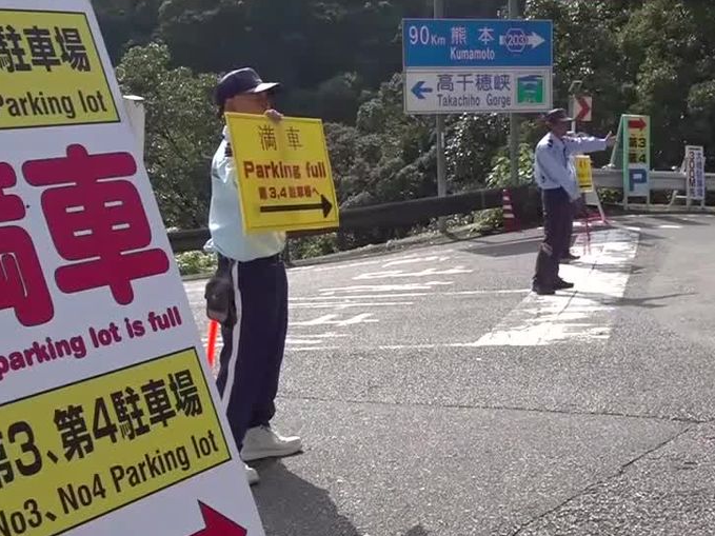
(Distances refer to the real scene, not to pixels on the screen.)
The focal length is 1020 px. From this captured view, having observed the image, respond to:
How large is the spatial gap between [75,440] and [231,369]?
1995 millimetres

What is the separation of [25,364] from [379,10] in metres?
53.0

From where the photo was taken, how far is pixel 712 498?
12.7 feet

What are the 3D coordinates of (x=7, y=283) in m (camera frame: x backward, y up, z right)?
(-2.39, -0.04, -0.80)

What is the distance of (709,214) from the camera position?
16.9 m

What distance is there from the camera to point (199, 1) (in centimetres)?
5441

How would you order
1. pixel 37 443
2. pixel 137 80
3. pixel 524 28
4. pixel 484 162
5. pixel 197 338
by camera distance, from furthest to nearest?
pixel 137 80, pixel 484 162, pixel 524 28, pixel 197 338, pixel 37 443

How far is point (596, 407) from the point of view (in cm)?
531

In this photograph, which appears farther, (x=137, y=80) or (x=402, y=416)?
(x=137, y=80)

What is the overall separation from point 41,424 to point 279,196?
196cm

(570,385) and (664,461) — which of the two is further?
(570,385)

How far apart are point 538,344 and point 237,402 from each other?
3116 mm

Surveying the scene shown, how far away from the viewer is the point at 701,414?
198 inches

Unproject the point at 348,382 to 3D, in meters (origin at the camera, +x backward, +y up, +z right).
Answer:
(-6.26, -0.70, -0.06)

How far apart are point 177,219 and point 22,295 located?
98.7 feet

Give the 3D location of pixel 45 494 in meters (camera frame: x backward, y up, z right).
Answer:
(-2.35, -0.51, -0.70)

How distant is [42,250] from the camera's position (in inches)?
96.7

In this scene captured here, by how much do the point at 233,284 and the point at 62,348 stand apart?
6.52ft

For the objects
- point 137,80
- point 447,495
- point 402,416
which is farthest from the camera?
point 137,80

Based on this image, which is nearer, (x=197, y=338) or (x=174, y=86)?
(x=197, y=338)

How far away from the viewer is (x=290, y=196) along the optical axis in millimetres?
4251

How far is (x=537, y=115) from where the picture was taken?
2201cm

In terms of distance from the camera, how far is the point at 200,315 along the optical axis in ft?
32.0
